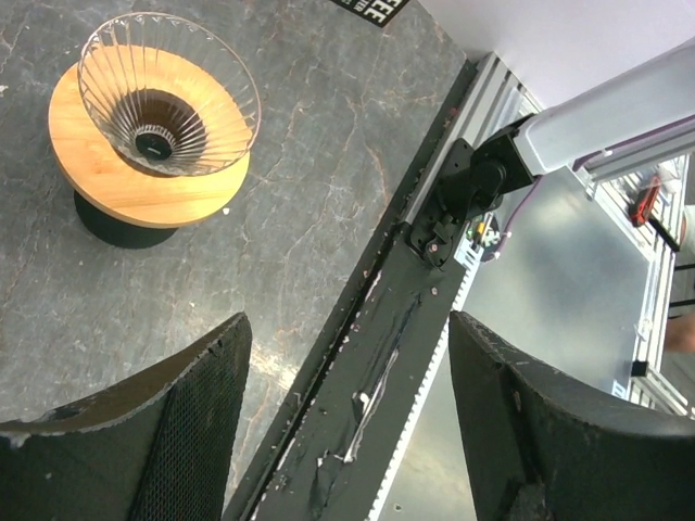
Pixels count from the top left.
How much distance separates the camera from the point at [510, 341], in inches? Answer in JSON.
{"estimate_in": 25.3}
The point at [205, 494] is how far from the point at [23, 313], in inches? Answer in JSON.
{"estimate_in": 13.4}
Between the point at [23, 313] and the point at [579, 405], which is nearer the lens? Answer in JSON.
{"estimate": "point at [579, 405]"}
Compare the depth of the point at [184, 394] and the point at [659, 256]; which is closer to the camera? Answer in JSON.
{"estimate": "point at [184, 394]"}
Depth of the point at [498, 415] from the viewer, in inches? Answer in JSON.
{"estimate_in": 3.8}
